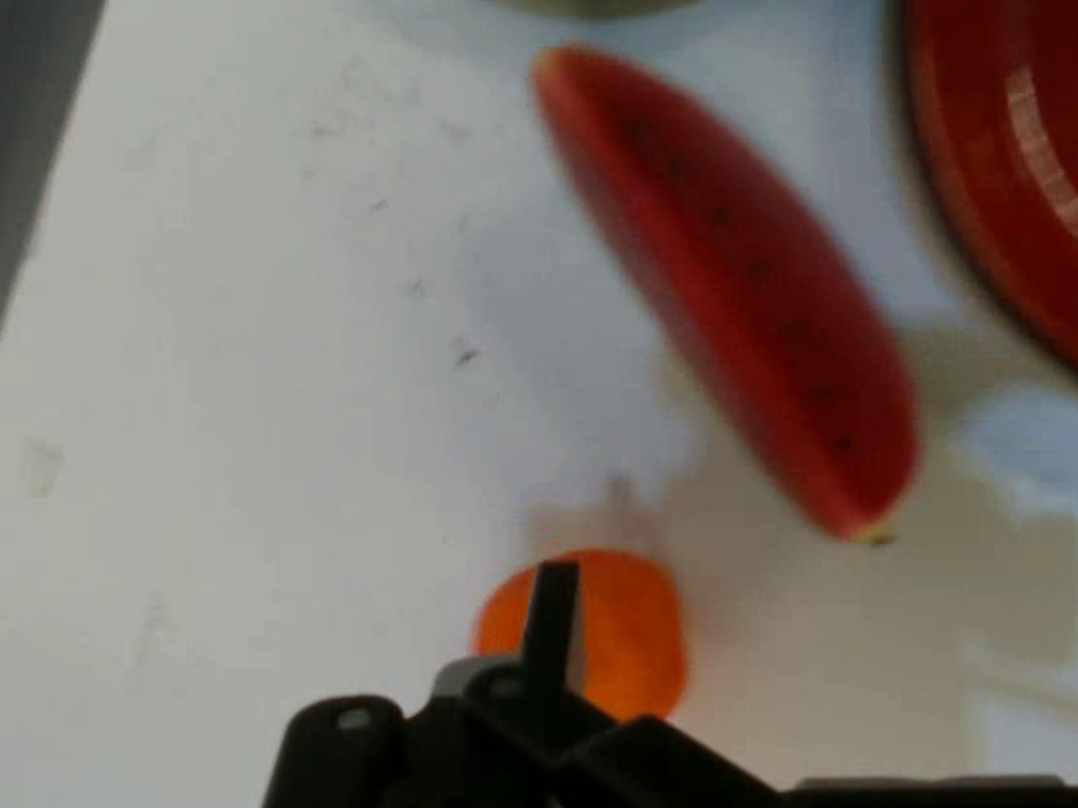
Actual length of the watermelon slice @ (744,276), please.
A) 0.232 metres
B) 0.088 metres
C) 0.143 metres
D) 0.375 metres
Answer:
C) 0.143 metres
